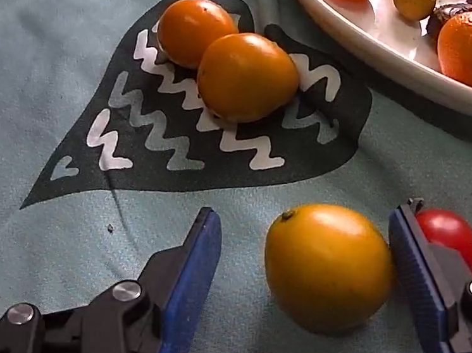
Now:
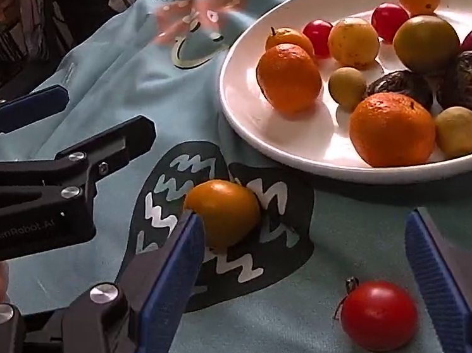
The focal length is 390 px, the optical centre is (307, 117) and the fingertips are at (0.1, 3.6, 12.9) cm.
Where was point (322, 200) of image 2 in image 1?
[379, 101]
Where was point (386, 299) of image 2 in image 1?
[451, 232]
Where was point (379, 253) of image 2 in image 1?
[441, 179]
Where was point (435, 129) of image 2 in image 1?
out of view
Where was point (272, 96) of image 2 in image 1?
out of view
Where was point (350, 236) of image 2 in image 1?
[410, 151]
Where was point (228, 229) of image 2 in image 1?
[253, 97]
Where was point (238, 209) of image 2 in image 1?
[274, 78]
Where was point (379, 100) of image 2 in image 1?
out of view
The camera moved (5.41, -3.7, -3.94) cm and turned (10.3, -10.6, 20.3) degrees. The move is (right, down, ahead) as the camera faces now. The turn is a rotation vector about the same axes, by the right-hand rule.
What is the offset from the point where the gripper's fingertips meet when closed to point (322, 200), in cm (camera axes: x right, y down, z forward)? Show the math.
Match in image 1: (379, 101)
Lens distortion: small
Corrected for the turn = (379, 101) rotated by (-10.3, 10.6, -20.3) degrees = (458, 132)
Shift in x = 458 - 322 = 136 px
Pixels from centre = 458 - 307 = 151 px
Depth = (focal length * move right - pixels from centre * move ahead) / shift = (390 * 5.41 - 151 * (-3.94)) / 136 = (2109.9 - (-594.94)) / 136 = 2704.84 / 136 = 19.9 cm
Right of the camera = (x - centre x) * depth / focal length = (322 - 307) * 19.9 / 390 = 0.8 cm
Down from the camera = (y - centre y) * depth / focal length = (200 - 117) * 19.9 / 390 = 4.2 cm
From the fingertips = (right, down, depth) - fingertips = (0.8, 4.2, 19.9) - (0.1, 3.6, 12.9) = (0.7, 0.6, 7.0) cm
Is that point where the fingertips would close? no
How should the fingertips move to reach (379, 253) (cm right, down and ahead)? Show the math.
Match in image 1: (441, 179)
Lens distortion: small
Corrected for the turn = (441, 179) rotated by (-10.3, 10.6, -20.3) degrees = (563, 190)
Shift in x = 563 - 379 = 184 px
Pixels from centre = 563 - 307 = 256 px
Depth = (focal length * move right - pixels from centre * move ahead) / shift = (390 * 5.41 - 256 * (-3.94)) / 184 = (2109.9 - (-1008.64)) / 184 = 3118.54 / 184 = 16.9 cm
Right of the camera: about 3.3 cm
Down from the camera: about 6.3 cm
From the fingertips = (right, down, depth) - fingertips = (3.3, 6.3, 16.9) - (0.1, 3.6, 12.9) = (3.2, 2.7, 4.0) cm
Is that point where the fingertips would close? no
